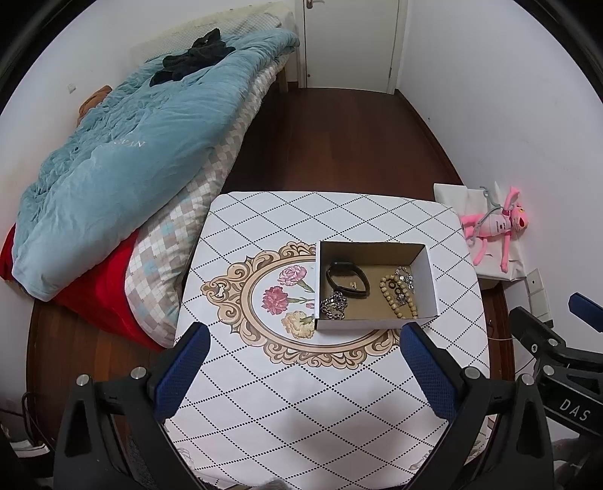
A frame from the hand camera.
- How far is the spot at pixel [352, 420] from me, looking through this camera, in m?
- It's 0.271 meters away.
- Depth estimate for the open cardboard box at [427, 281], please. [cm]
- Somewhere near 31.5 centimeters.
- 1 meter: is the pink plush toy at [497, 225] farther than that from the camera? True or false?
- false
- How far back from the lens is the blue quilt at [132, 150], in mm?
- About 342 millimeters from the camera.
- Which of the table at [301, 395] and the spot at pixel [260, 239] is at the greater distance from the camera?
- My answer is the spot at pixel [260, 239].
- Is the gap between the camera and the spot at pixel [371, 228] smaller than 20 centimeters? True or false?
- false
